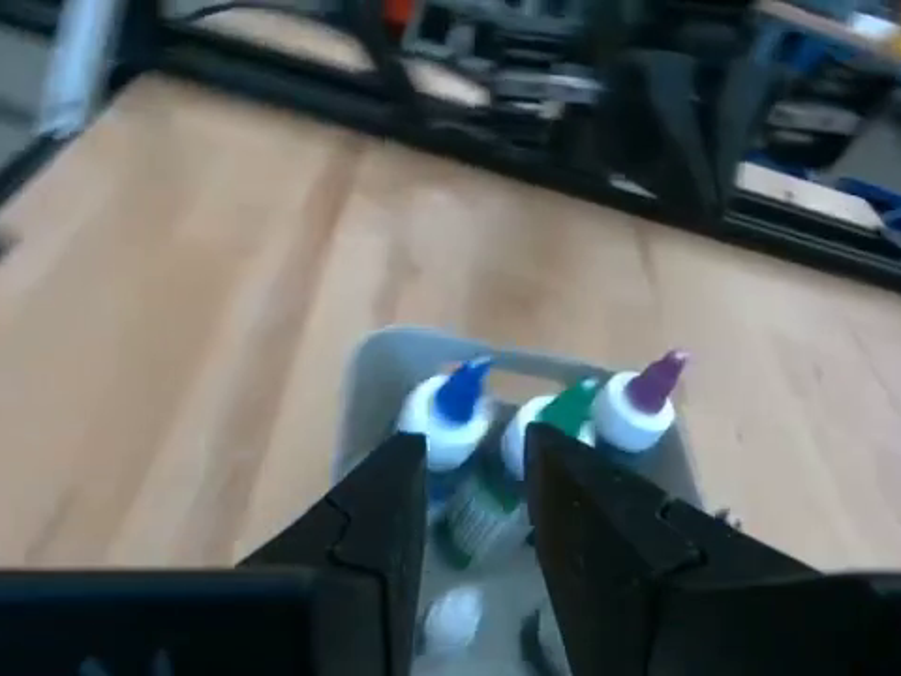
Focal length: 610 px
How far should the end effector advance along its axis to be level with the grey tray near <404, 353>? approx. 12.6 centimetres
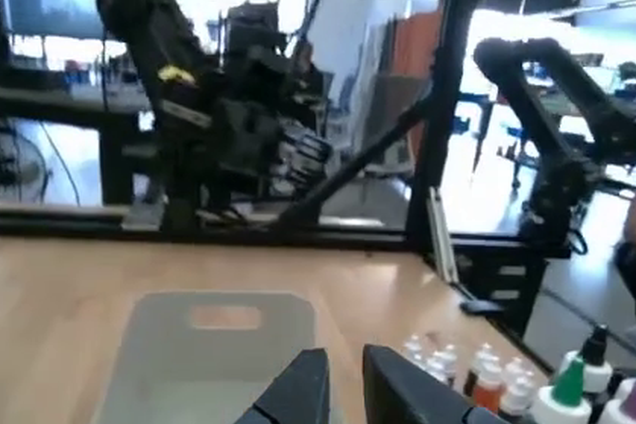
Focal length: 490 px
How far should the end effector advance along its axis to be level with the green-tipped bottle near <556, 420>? approx. 12.0 centimetres
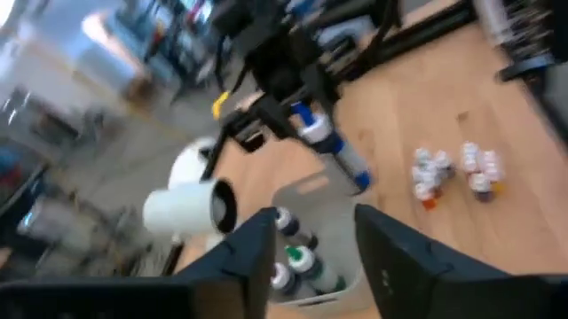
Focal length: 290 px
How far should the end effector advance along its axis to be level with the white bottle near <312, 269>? approx. 19.5 centimetres
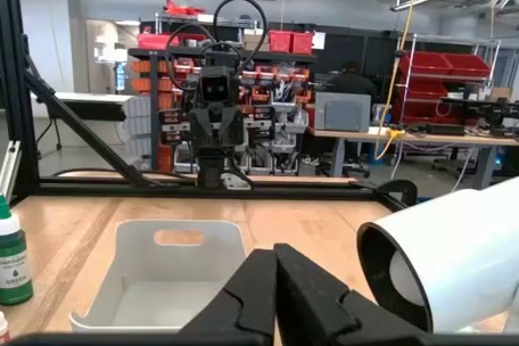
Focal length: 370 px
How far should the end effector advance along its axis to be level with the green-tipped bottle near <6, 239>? approx. 23.4 centimetres
